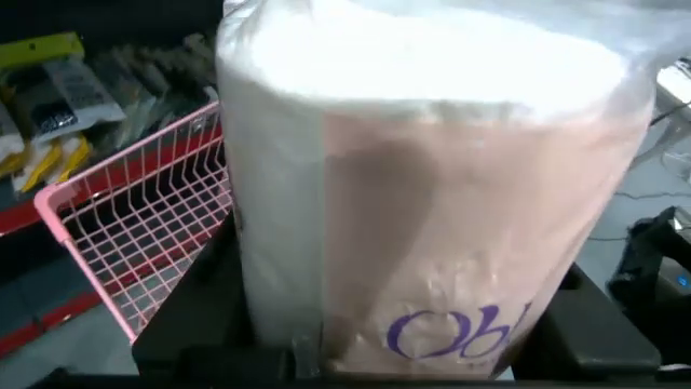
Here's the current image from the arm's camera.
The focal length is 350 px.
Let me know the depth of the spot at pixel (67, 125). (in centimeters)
Depth: 64.2 cm.

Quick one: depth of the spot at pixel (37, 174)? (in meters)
It's 0.650 m away.

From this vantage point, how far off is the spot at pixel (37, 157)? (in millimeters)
Approximately 647 mm.

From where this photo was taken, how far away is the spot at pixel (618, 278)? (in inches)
62.4 in from the camera.

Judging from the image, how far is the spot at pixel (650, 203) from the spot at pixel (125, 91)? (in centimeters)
The distance is about 259.1 cm.

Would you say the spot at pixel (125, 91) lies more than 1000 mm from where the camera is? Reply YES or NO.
NO

